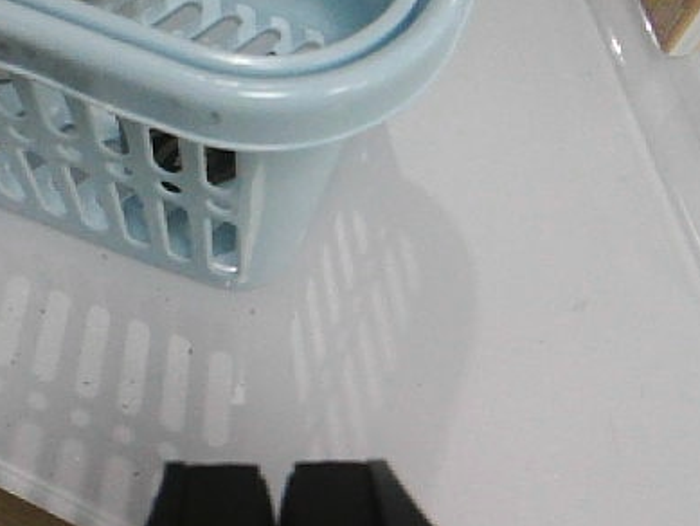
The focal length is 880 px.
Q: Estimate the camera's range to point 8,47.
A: 221 mm
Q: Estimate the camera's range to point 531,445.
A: 381 mm
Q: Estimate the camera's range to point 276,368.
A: 380 mm
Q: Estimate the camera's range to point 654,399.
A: 400 mm
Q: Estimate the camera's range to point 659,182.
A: 454 mm
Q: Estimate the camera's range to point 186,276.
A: 392 mm
